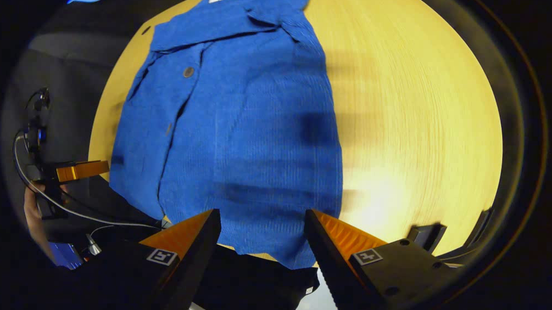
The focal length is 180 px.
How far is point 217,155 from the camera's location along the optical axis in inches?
8.23

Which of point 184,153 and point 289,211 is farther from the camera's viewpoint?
point 184,153

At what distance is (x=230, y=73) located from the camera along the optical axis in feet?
0.704

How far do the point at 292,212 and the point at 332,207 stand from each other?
0.135 ft

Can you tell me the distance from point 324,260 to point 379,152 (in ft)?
0.431

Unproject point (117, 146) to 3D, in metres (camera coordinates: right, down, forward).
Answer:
(-0.341, -0.014, 0.266)

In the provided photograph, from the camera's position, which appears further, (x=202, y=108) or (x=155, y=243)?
(x=202, y=108)

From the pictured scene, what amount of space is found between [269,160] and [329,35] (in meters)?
0.218

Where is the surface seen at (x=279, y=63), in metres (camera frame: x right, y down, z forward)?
(0.008, -0.132, 0.196)

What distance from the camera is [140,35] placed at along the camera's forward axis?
374 mm

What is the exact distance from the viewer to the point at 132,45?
38.0cm

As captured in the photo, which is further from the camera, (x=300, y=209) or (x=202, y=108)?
(x=202, y=108)

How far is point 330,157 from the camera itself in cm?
17.2

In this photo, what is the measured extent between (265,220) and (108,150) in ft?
1.543

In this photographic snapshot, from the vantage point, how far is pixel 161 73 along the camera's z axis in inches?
10.20

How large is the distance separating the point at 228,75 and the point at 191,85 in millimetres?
67

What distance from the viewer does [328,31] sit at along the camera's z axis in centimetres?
19.0

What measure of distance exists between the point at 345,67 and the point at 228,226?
0.260 m

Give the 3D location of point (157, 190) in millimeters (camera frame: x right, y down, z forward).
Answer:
(-183, 67, 224)

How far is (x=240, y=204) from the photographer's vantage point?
191mm

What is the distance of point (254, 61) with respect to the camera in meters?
0.207

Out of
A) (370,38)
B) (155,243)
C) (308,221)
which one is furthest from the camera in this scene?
(370,38)

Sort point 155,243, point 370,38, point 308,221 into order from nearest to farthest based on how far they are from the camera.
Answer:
1. point 155,243
2. point 308,221
3. point 370,38
